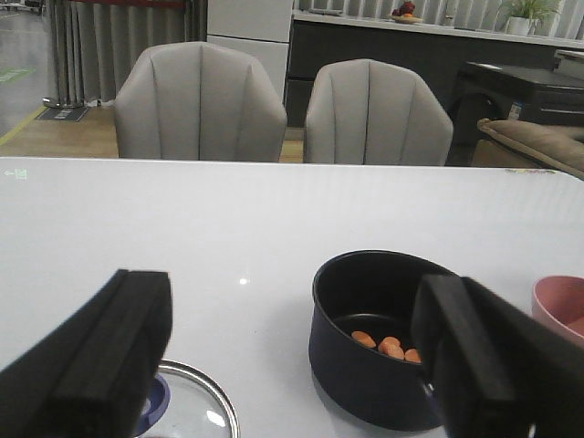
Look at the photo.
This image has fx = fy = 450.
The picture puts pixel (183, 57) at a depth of 49.0 in.
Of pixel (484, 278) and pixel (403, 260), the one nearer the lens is pixel (403, 260).
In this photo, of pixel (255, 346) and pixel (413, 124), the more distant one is pixel (413, 124).
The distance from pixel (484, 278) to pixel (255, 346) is 13.6 in.
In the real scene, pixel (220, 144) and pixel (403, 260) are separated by 35.9 in, point to point.
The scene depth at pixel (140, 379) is 3.3 in.
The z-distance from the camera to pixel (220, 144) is 51.0 in.
